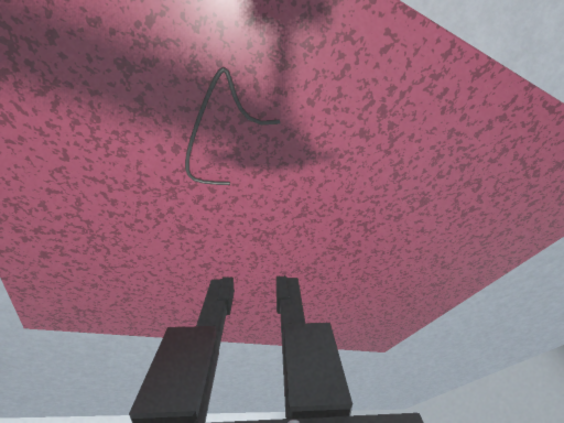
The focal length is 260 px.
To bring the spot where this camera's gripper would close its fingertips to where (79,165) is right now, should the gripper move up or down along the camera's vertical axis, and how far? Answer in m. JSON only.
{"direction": "up", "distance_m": 0.108}

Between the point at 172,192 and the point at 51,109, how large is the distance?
163mm

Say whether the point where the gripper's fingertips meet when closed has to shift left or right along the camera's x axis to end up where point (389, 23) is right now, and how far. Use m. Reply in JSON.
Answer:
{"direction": "right", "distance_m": 0.132}

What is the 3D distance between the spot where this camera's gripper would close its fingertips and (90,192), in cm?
34.6

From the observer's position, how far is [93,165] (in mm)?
349

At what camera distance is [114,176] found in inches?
14.31

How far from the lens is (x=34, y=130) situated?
1.024 ft

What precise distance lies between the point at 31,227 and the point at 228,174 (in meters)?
0.331

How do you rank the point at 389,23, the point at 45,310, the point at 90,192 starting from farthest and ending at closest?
the point at 45,310
the point at 90,192
the point at 389,23

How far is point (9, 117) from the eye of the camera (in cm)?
30.0

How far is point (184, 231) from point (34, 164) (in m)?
0.214

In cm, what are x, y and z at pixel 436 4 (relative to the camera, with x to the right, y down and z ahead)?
(46.6, -62.2, 77.5)

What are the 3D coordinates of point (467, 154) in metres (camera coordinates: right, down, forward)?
(0.286, -0.087, 0.396)

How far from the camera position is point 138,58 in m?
0.274

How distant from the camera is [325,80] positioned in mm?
306

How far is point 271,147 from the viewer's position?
1.168ft

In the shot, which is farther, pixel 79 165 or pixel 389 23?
pixel 79 165

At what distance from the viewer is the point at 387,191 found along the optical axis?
429 mm

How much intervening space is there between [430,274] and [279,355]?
89.84 inches

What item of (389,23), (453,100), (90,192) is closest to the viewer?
(389,23)

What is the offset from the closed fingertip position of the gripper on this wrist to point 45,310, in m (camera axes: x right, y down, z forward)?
(-0.499, 0.169, 0.398)

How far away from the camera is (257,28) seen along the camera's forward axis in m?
0.266

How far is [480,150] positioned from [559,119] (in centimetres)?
10.5

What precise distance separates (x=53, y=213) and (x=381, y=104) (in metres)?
0.503

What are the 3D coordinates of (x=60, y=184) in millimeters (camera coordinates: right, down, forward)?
(-314, -38, 363)

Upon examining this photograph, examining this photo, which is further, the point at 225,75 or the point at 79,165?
the point at 79,165

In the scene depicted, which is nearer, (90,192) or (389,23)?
(389,23)
